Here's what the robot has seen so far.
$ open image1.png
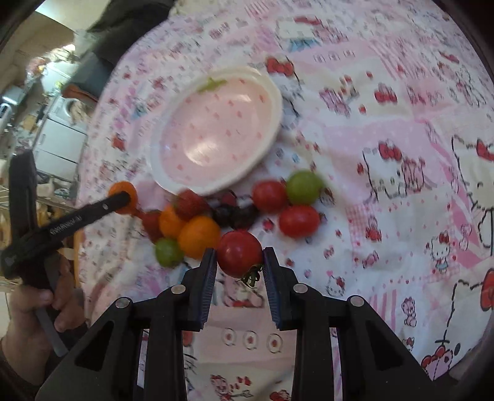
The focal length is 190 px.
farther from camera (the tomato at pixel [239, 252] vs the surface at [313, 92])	surface at [313, 92]
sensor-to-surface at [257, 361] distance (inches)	5
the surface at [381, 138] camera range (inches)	5
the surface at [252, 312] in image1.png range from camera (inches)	6
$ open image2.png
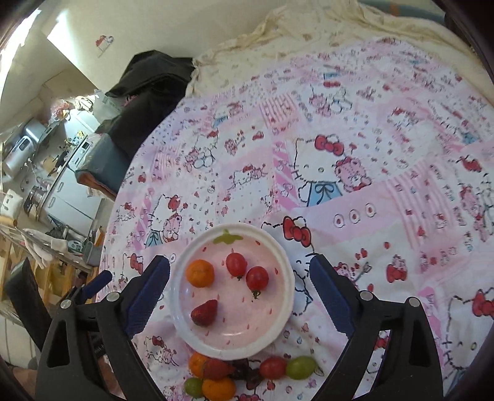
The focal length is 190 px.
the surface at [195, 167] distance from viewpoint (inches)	17
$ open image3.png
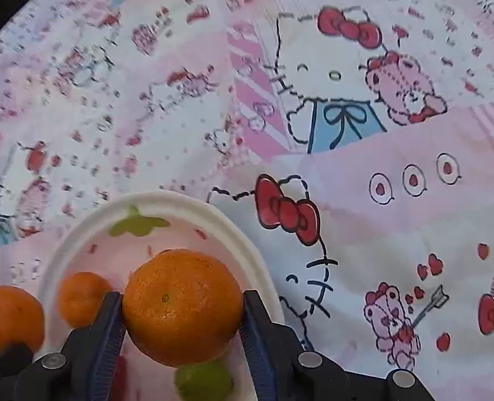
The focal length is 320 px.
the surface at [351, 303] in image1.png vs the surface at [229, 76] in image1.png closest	surface at [351, 303] in image1.png
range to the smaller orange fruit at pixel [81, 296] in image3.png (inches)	8
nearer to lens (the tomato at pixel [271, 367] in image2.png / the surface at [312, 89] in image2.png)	tomato at pixel [271, 367] in image2.png
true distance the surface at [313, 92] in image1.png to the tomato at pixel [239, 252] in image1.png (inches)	8
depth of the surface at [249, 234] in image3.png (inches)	8
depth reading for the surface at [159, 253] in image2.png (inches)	13
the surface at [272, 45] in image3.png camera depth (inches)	9
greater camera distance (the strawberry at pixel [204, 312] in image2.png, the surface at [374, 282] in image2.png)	strawberry at pixel [204, 312] in image2.png
